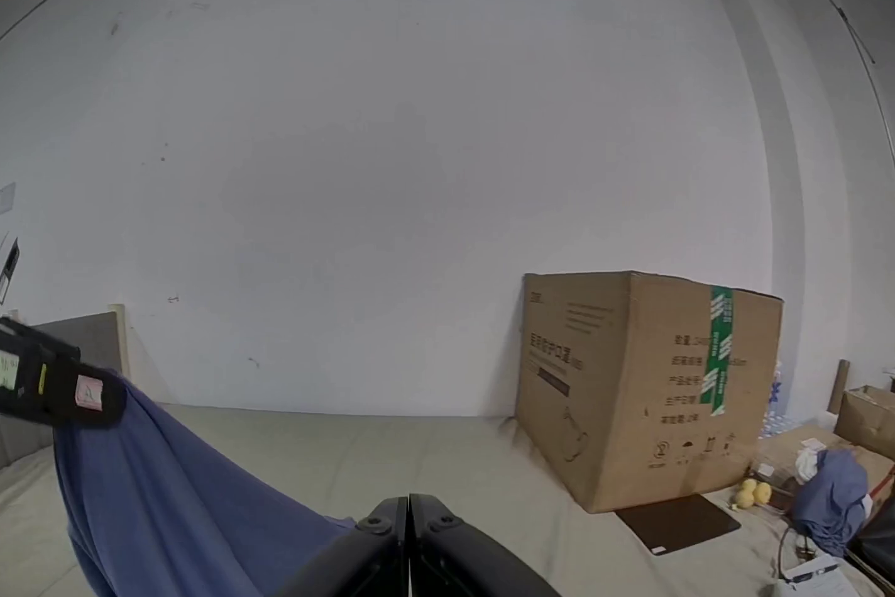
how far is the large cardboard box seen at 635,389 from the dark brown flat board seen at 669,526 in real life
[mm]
311 millimetres

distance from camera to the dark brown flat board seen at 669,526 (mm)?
554 millimetres

